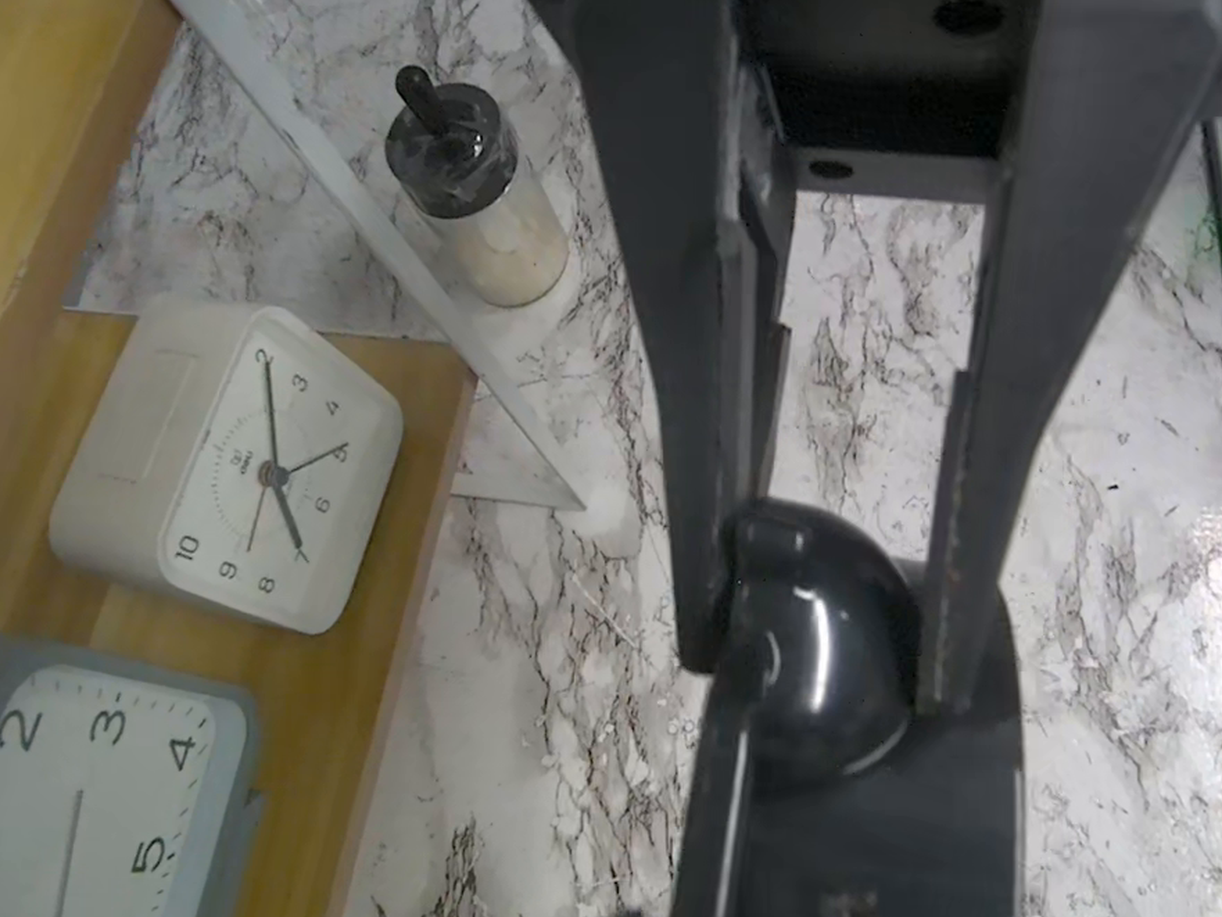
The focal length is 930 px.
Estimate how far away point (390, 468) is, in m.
0.328
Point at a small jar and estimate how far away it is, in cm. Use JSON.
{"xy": [450, 142], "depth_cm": 45.1}
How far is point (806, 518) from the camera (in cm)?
11.3
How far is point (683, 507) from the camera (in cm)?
11.3
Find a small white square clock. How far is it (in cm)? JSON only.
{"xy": [236, 454], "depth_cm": 26.5}
